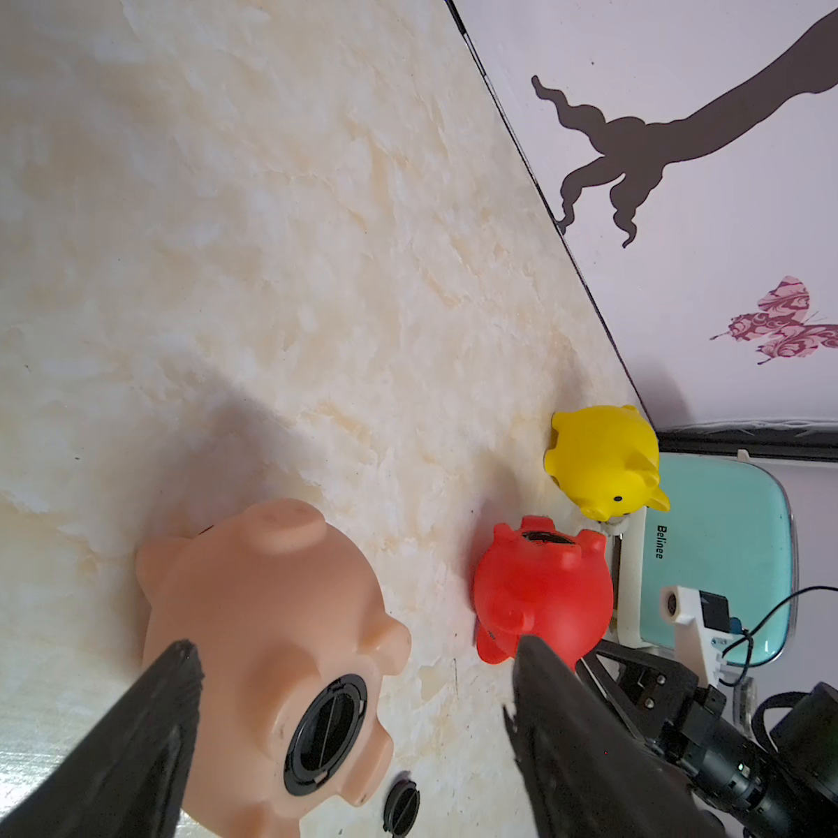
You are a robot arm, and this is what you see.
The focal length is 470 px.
Someone says the red piggy bank located at column 544, row 577 is farther from the camera than the glossy peach-pink plastic piggy bank located at column 265, row 589. Are they right?
[A] yes
[B] no
[A]
With the camera turned upside down around its lens axis, which side of the glossy peach-pink plastic piggy bank located at column 265, row 589 would the red piggy bank located at column 544, row 577 be on, left or right?
[A] right
[B] left
[B]
After a quarter turn clockwise, is the glossy peach-pink plastic piggy bank located at column 265, row 589 below or above the red piggy bank located at column 544, row 577?
[A] above
[B] below
[A]
In a depth map coloured red for near and blue for far, would the red piggy bank located at column 544, row 577 be redder than the glossy peach-pink plastic piggy bank located at column 265, row 589?
[A] no
[B] yes
[A]
